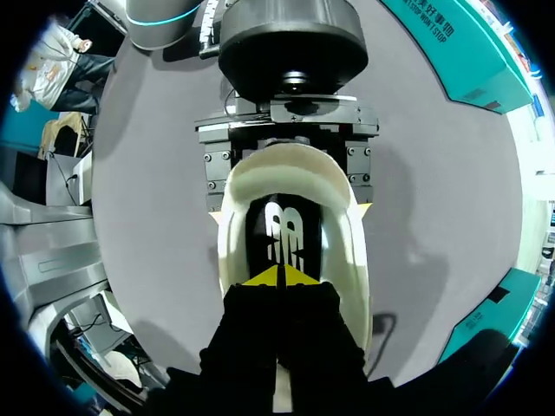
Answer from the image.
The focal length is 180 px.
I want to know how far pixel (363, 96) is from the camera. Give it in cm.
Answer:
17.0
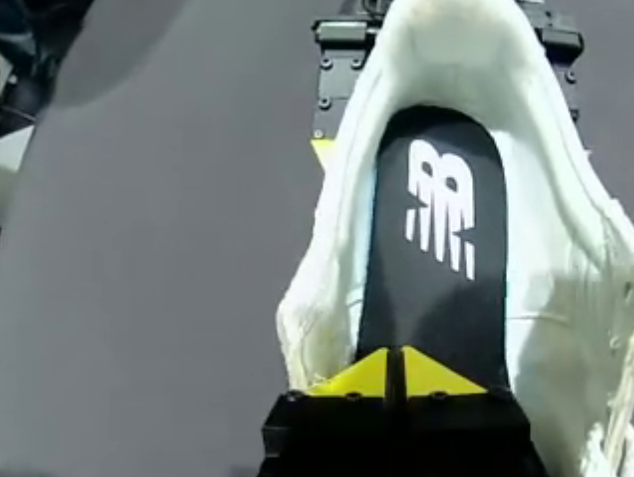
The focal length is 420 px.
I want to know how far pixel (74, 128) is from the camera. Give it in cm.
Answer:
30.2
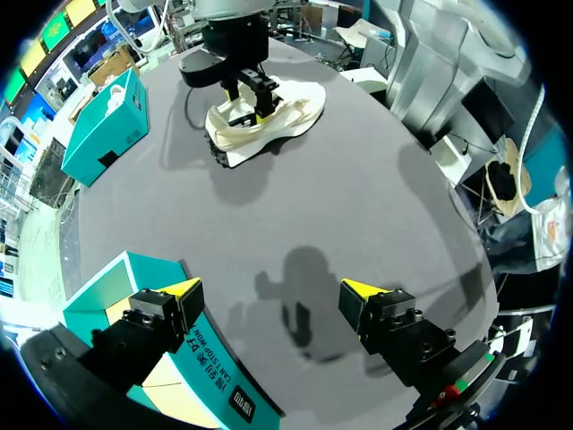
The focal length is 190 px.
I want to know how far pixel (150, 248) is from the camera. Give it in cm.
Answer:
31.7
